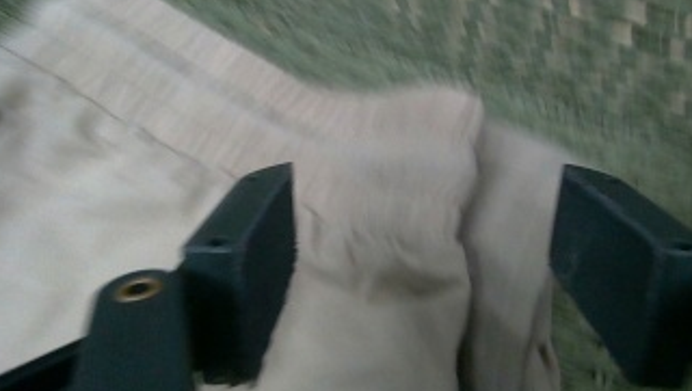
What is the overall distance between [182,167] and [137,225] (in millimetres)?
24

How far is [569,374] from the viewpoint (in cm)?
14.9

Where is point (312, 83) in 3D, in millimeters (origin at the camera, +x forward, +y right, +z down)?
(215, -15, -52)

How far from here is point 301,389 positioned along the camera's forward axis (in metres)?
0.139

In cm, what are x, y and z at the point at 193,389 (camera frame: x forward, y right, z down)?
(5.4, -1.7, 2.2)

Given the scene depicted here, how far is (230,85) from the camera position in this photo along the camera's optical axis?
174mm

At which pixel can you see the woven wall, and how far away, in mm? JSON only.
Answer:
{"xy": [621, 39], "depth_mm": 143}

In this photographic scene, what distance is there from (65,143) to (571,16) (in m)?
0.176

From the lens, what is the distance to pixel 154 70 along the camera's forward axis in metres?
0.172

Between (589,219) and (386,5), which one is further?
(386,5)

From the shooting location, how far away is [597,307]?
0.270 feet

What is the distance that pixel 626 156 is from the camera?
17.8 cm

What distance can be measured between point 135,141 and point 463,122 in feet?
0.365

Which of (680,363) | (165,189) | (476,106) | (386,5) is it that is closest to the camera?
(680,363)

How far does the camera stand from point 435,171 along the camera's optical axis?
0.130m

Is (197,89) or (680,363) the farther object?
(197,89)

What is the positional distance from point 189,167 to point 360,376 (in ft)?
0.289

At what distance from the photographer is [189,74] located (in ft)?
0.569
